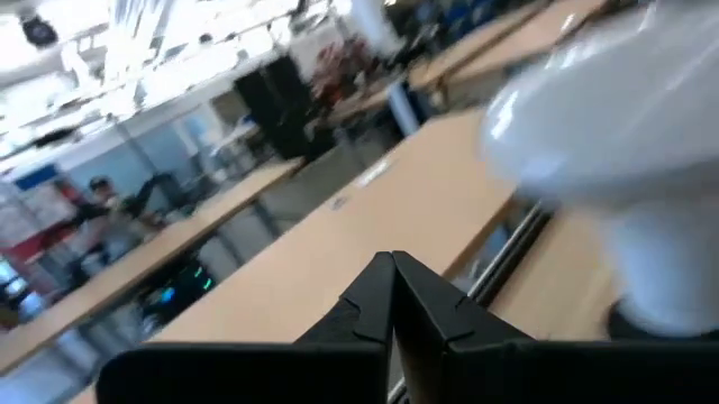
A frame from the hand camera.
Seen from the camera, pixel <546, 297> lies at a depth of 0.446 metres.
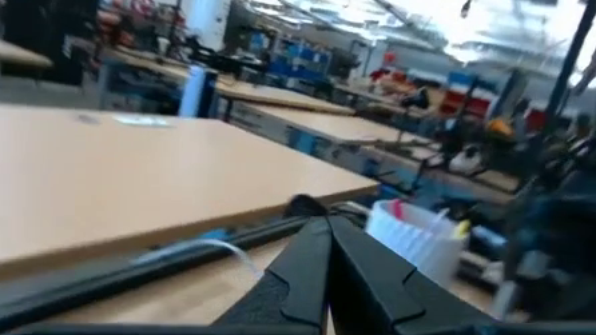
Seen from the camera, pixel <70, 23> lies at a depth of 3.516 metres.
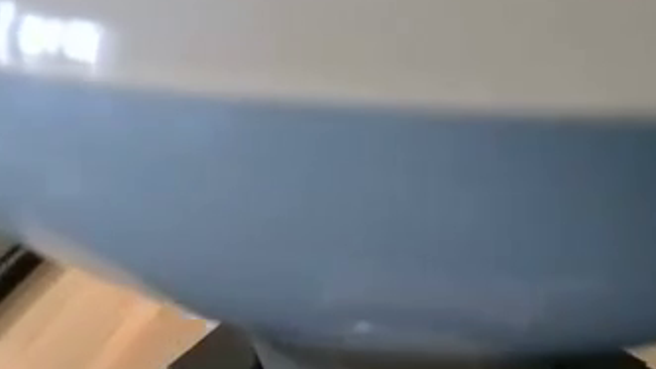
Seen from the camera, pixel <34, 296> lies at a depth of 0.478 metres.
